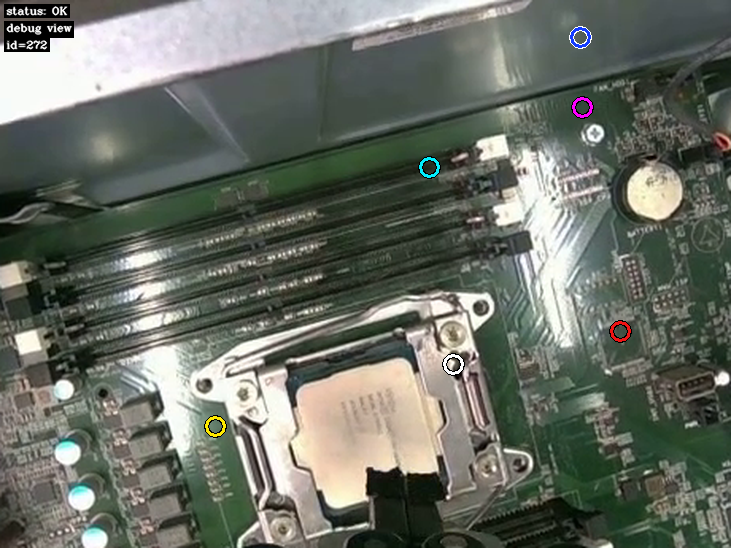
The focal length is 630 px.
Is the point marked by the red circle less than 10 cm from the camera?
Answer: no
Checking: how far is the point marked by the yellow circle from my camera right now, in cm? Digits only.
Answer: 21.0
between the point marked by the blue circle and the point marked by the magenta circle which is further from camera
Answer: point marked by the magenta circle
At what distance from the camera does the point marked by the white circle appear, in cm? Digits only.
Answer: 20.9
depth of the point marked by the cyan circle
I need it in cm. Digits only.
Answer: 20.7
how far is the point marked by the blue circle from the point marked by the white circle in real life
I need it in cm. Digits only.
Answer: 11.0
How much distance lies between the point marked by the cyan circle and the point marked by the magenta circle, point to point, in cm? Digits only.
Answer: 5.8
